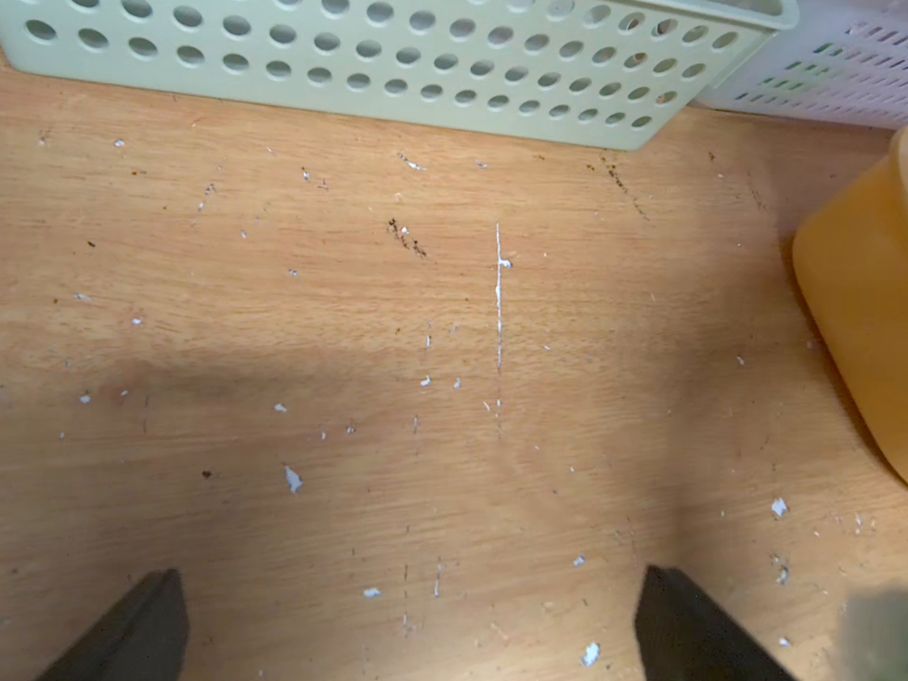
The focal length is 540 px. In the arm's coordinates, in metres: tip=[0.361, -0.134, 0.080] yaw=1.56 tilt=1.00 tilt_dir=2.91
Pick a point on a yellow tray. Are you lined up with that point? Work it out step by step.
Yellow tray: pixel (892, 345)
Going straight down, the gripper lands at: (320, 602)
Gap right in the image ≈ 0.224 m
Gap up in the image ≈ 0.087 m
Image right, in the arm's axes = (cos(yaw), sin(yaw)) = (cos(1.56), sin(1.56)) = (0.011, 1.000)
Image up, in the arm's axes = (-sin(yaw), cos(yaw)) = (-1.000, 0.011)
Move = gap right * image right + gap up * image up = 0.224 * (0.011, 1.000) + 0.087 * (-1.000, 0.011) = (-0.085, 0.225) m
New position = tip + move = (0.361, -0.134) + (-0.085, 0.225) = (0.276, 0.091) m
Distance to move = sqrt((-0.085)^2 + 0.225^2) = 0.241 m
Lined up (within 0.02 m)? 0.241 >= 0.02, so no
